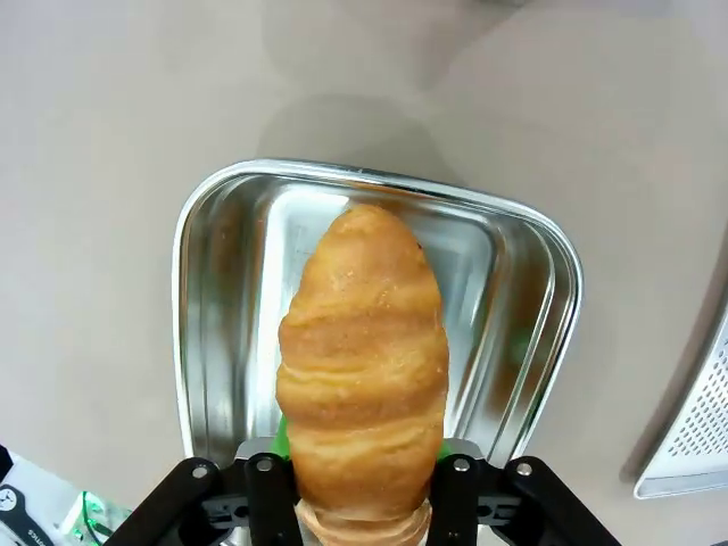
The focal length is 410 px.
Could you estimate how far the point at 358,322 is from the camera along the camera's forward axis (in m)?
0.096

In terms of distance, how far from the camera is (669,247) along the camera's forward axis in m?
0.161

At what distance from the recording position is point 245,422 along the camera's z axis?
0.194 meters

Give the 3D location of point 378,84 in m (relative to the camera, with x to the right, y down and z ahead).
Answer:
(0.005, -0.076, 0.148)

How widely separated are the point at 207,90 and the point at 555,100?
5.64 inches

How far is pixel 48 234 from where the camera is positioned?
18.2 cm

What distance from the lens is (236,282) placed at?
0.530 feet

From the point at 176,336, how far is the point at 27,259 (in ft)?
0.500

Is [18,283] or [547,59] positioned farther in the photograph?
[18,283]

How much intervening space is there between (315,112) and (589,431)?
0.714ft

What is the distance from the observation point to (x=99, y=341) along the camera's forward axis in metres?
0.203

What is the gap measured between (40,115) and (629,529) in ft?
1.588

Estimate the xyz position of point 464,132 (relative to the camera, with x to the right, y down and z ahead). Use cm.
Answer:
(3.9, -5.8, 15.3)

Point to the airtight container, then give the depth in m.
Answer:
(187, 295), 0.129 m

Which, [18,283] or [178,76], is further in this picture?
[18,283]

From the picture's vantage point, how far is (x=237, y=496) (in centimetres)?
8.7

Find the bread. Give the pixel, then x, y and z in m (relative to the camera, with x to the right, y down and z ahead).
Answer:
(363,340), at (0.000, 0.014, 0.096)

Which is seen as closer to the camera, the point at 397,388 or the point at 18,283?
the point at 397,388

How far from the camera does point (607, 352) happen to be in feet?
0.599
